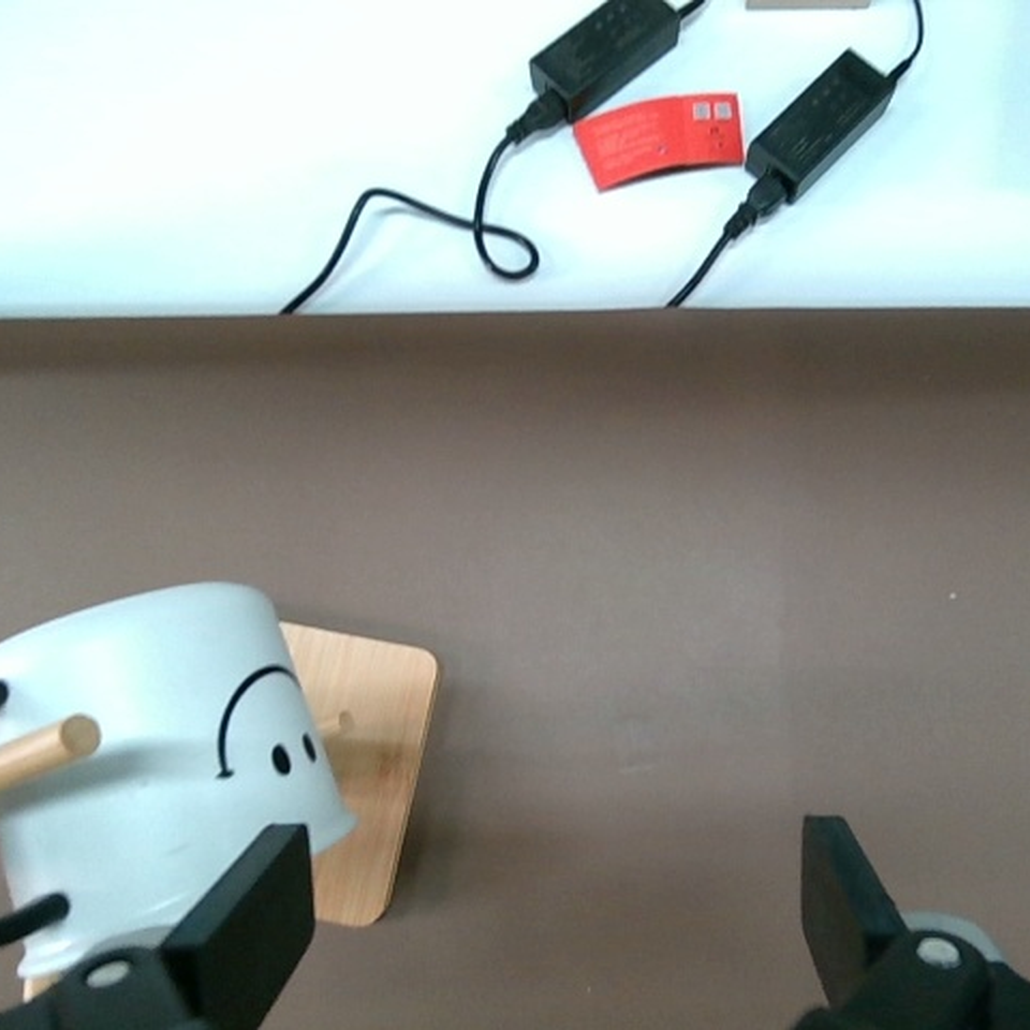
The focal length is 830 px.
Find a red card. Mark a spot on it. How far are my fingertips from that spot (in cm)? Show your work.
Where the fingertips would meet: pixel (562, 838), depth ≈ 16.4 cm
Red card: pixel (666, 134), depth ≈ 58.6 cm
Forward = object depth − fingertip depth = 58.6 − 16.4 = 42.2 cm
Right of the fingertips ≈ 4.7 cm
Down from the fingertips ≈ -33.9 cm
Total distance = √(forward² + right² + down²) = √(42.2² + 4.7² + (-33.9)²) = 54.3 cm
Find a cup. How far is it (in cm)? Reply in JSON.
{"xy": [209, 756], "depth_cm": 23.0}
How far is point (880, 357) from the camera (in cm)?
55.4
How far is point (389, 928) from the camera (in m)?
0.479
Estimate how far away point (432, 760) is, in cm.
50.1
